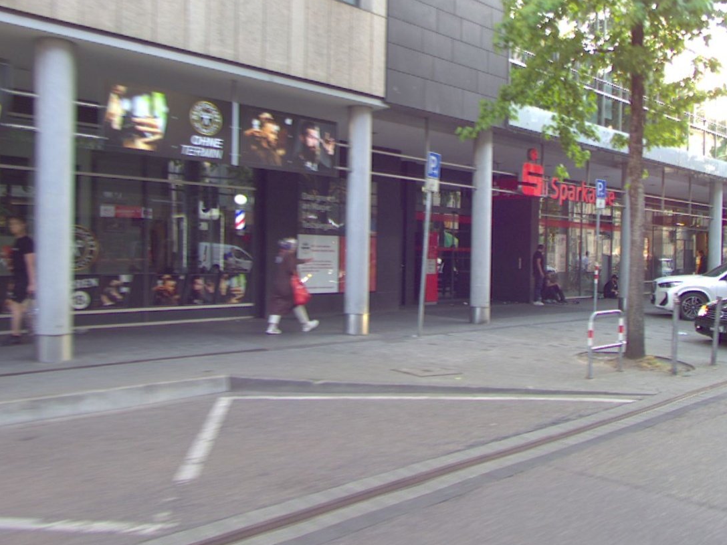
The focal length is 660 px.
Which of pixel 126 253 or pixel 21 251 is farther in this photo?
pixel 126 253

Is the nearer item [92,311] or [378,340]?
[378,340]

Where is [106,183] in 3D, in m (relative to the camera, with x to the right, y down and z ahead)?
(-6.21, -2.06, 15.87)

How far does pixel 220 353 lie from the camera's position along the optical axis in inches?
353

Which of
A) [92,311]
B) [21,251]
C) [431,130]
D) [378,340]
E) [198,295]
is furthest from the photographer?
[431,130]

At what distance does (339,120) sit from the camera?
42.9ft

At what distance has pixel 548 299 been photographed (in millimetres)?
20647

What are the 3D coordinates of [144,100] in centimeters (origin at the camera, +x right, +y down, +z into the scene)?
(-296, -223, 889)

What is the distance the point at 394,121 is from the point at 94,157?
6.76 m

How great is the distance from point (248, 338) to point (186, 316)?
2.86m

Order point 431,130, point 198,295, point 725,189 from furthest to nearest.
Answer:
1. point 725,189
2. point 431,130
3. point 198,295

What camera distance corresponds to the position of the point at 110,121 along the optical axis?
8.53 metres

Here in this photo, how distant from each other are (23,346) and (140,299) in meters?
3.22

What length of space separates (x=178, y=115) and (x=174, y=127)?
0.69 ft

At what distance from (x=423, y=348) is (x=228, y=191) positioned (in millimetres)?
6474

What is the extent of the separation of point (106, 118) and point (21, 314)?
9.95ft

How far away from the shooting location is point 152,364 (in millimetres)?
7950

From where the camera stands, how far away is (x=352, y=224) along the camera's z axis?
11.5 m

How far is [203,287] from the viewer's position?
13052 mm

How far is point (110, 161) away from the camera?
15891mm

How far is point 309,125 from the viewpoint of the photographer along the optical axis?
35.2 ft

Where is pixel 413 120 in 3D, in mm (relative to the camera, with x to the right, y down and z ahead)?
(993, -2941, 13234)

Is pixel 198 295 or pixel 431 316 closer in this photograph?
pixel 198 295
